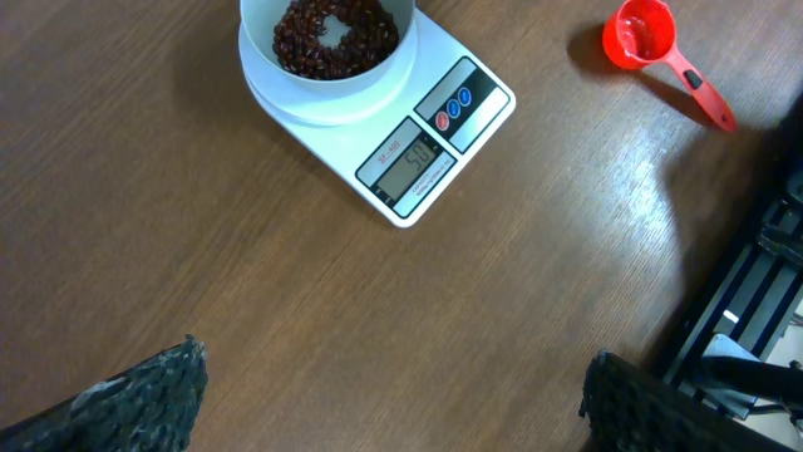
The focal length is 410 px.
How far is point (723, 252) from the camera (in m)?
0.351
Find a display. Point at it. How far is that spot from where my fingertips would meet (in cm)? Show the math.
Where the fingertips would meet: pixel (397, 371), depth ≈ 9.5 cm
Display: pixel (417, 158), depth ≈ 33.3 cm
Ahead = object depth - fingertip depth = 33.3 - 9.5 = 23.8 cm
Right of the fingertips ≈ 1.3 cm
Down from the fingertips ≈ -8.9 cm
Straight-line distance = √(ahead² + right² + down²) = √(23.8² + 1.3² + (-8.9)²) = 25.4 cm
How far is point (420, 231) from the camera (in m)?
0.343
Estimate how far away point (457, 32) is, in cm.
37.3
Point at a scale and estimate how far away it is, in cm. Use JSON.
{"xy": [397, 136], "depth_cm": 33.2}
